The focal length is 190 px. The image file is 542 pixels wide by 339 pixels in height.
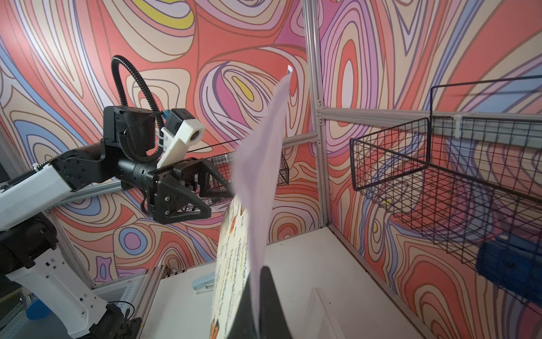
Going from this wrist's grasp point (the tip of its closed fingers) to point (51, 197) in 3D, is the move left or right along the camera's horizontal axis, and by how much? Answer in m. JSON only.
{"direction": "left", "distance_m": 0.374}

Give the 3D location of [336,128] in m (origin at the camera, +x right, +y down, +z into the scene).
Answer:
(0.267, -0.138, 0.677)

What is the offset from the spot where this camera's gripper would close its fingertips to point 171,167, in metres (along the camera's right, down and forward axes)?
(-0.144, -0.054, 0.207)

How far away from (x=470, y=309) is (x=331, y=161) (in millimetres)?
501

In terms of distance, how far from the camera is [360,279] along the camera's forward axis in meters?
0.585

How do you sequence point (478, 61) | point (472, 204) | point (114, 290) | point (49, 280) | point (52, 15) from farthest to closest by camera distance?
1. point (114, 290)
2. point (52, 15)
3. point (49, 280)
4. point (472, 204)
5. point (478, 61)

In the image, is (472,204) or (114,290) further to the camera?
(114,290)

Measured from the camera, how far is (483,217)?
0.324 m

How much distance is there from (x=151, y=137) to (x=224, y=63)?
1.436 feet

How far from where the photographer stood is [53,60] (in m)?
0.557

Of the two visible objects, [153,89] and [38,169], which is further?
[153,89]

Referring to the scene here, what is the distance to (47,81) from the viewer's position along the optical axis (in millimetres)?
569

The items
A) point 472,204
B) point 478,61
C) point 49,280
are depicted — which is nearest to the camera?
point 478,61

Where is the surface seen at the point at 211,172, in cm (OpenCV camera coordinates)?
(-9.0, 0.6, 33.9)

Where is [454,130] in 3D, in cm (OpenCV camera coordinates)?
(29.8, -5.5, 29.3)

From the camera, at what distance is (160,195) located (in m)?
0.275

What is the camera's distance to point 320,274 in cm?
62.7

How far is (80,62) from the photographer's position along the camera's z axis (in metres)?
0.570

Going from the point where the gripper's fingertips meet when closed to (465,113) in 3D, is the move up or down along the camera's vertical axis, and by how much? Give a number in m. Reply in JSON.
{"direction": "up", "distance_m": 0.130}

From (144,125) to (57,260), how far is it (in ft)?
1.256

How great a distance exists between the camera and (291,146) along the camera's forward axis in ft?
2.489

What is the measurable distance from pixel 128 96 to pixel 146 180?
489 mm

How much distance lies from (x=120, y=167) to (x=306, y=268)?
0.613m

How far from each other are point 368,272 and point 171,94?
857mm

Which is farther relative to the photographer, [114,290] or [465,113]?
[114,290]

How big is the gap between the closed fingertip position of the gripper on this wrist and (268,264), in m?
0.670

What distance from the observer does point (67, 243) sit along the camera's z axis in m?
0.703
